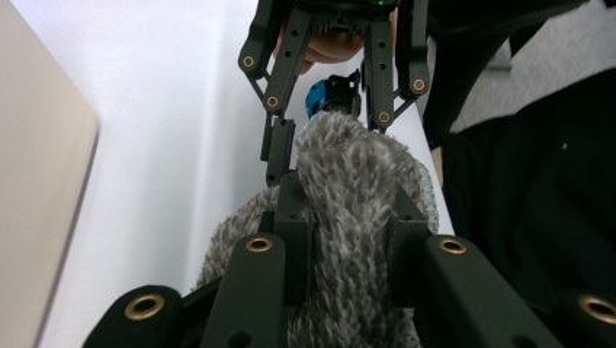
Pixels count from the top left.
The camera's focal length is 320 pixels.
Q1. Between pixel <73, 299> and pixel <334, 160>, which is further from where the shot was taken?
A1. pixel <73, 299>

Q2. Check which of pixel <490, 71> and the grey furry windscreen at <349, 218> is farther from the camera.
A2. pixel <490, 71>

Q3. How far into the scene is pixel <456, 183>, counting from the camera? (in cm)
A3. 37.4

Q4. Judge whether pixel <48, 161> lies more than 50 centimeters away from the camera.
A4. no

